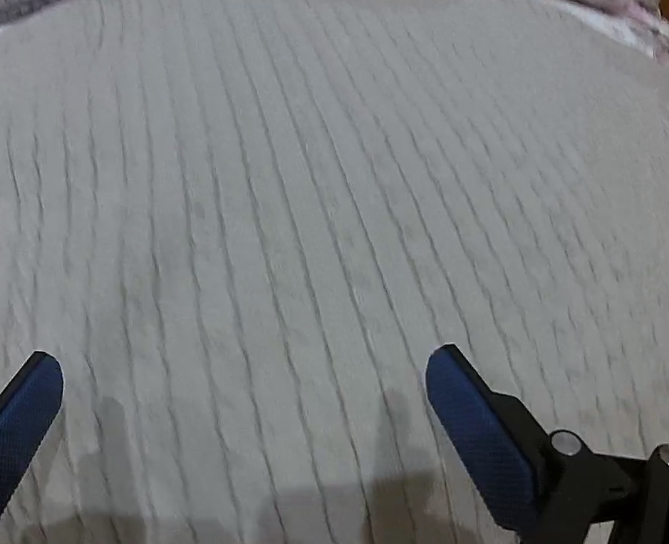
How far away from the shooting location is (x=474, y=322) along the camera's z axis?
16.1 centimetres

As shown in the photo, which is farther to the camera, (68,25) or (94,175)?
(68,25)

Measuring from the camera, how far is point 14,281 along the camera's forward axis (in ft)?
0.454

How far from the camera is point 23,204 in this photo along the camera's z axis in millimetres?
155

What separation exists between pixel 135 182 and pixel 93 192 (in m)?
0.019

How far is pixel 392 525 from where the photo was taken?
12.2cm

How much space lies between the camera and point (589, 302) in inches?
6.82

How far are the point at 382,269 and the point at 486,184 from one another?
0.246ft

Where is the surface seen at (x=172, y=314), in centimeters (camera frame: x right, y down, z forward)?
(-5.5, 1.5, 14.5)

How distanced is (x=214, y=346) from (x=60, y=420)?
5.9cm

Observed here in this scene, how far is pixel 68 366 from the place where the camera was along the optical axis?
0.128m

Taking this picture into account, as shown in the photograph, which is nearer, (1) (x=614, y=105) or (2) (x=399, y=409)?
(2) (x=399, y=409)

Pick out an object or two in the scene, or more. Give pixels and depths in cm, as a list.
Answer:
- sweater [304,220]: 17.3 cm

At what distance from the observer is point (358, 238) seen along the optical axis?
0.172 meters

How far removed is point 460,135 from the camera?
0.215 m

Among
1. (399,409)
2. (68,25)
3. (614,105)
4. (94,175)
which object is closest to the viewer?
(399,409)

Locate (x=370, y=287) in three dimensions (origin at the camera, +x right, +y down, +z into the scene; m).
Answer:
(0.013, 0.006, 0.162)

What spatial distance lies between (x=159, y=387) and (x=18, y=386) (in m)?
0.056
